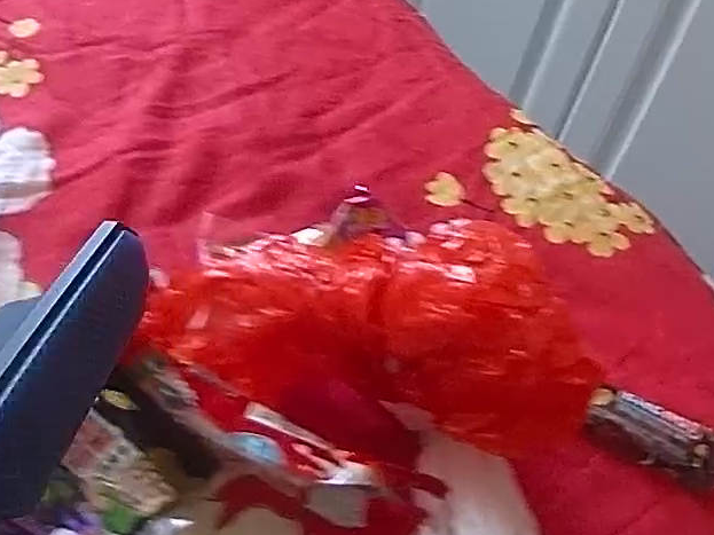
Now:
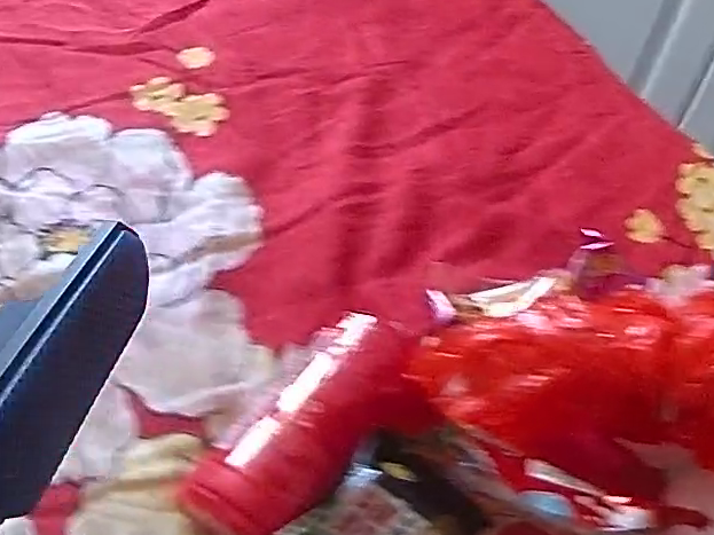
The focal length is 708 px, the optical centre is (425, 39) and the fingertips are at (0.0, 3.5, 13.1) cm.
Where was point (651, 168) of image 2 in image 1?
[459, 133]
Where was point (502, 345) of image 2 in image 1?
[225, 283]
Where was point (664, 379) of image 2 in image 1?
[378, 326]
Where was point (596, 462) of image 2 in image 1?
[348, 419]
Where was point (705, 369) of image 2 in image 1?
[413, 316]
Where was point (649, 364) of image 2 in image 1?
[362, 309]
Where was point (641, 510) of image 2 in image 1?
[362, 466]
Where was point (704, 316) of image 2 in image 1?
[424, 262]
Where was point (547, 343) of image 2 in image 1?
[266, 282]
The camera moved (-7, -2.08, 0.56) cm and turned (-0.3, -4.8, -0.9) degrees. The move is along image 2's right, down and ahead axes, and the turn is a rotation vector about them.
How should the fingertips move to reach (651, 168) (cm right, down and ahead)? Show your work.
In image 1: (459, 133)
Lens distortion: too large to triangulate
Estimated depth: about 34.5 cm
Right of the camera: about 11.6 cm
Down from the camera: about 6.7 cm
From the fingertips = (right, down, depth) - fingertips = (11.6, 6.7, 34.5) - (0.0, 3.5, 13.1) = (11.6, 3.2, 21.4) cm
Between the fingers? no
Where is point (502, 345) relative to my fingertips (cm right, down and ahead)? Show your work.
In image 1: (225, 283)
Lens distortion: too large to triangulate
Estimated depth: about 20.2 cm
Right of the camera: about 2.4 cm
Down from the camera: about 9.4 cm
From the fingertips = (right, down, depth) - fingertips = (2.4, 9.4, 20.2) - (0.0, 3.5, 13.1) = (2.4, 5.9, 7.1) cm
Between the fingers? no
